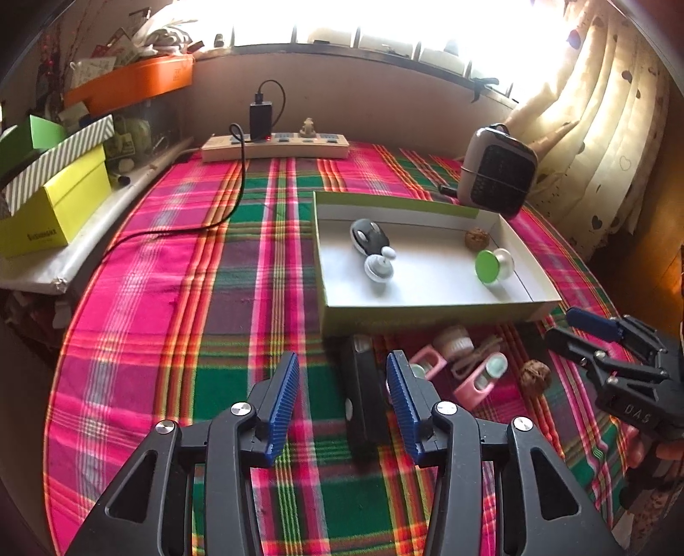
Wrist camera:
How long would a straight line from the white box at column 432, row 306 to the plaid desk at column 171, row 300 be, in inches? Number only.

7.8

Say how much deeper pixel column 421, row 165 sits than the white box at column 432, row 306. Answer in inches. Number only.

11.6

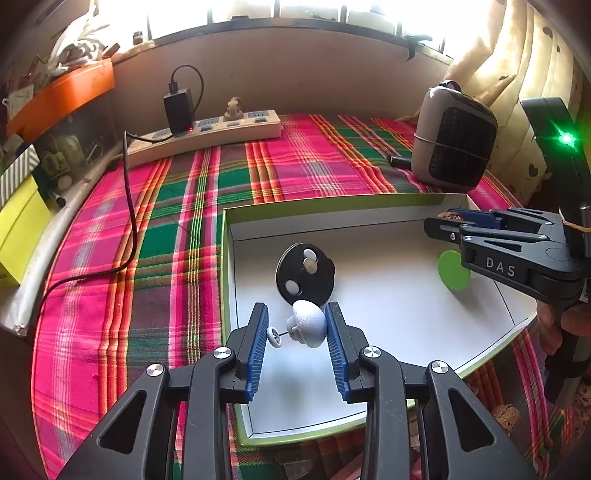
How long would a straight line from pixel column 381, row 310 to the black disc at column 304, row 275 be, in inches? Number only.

2.4

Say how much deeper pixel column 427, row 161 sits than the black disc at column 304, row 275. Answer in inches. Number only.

3.4

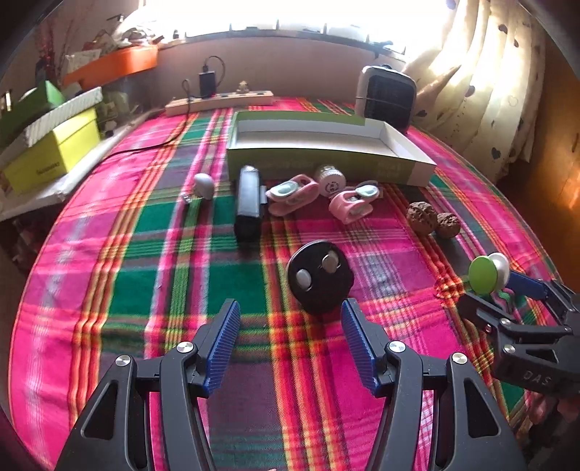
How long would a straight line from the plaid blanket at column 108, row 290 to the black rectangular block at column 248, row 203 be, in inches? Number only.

4.9

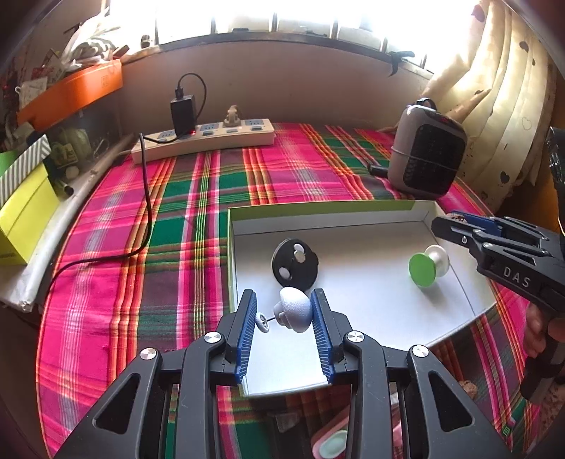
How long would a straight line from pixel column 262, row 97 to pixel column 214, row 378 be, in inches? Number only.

20.7

